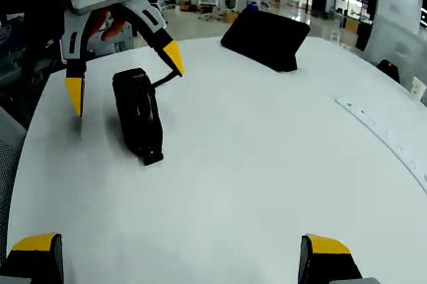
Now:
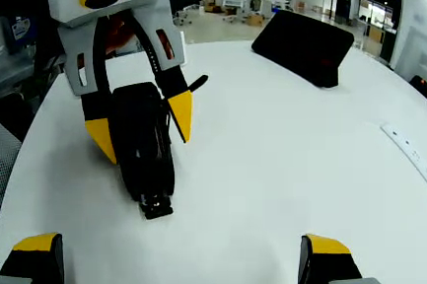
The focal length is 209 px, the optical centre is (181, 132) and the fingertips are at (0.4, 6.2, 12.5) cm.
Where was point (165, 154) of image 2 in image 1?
[155, 116]
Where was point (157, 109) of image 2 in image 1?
[146, 86]
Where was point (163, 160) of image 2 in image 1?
[154, 121]
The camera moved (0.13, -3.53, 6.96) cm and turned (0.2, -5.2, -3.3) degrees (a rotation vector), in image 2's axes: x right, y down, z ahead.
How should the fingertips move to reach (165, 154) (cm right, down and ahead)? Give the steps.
Match in image 1: (155, 116)
Lens distortion: small
With the camera's turn undone = (155, 116) rotated by (-0.2, 5.2, 3.3) degrees = (175, 116)
Disparity in y = 116 - 154 = -38 px
Pixels from centre = 116 - 132 = -16 px
Depth = (focal length × move down - pixels from centre × move ahead) / disparity = (209 × (-3.53) - (-16) × 6.96) / (-38) = (-737.77 - (-111.36)) / (-38) = -626.41 / (-38) = 16.5 cm
Right of the camera = (x - centre x) × depth / focal length = (165 - 181) × 16.5 / 209 = -1.3 cm
Down from the camera = (y - centre y) × depth / focal length = (154 - 132) × 16.5 / 209 = 1.7 cm
Offset = (right, down, depth) - fingertips = (-1.3, 1.7, 16.5) - (0.4, 6.2, 12.5) = (-1.7, -4.5, 4.0) cm
Between the fingers? no
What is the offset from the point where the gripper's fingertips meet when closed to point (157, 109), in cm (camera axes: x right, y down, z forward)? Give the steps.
Match in image 1: (146, 86)
Lens distortion: too large to triangulate
Depth ≈ 16.8 cm
Right of the camera = (x - centre x) × depth / focal length = (157 - 181) × 16.8 / 209 = -1.9 cm
Down from the camera = (y - centre y) × depth / focal length = (109 - 132) × 16.8 / 209 = -1.8 cm
Offset = (right, down, depth) - fingertips = (-1.9, -1.8, 16.8) - (0.4, 6.2, 12.5) = (-2.3, -8.0, 4.3) cm
Between the fingers? no
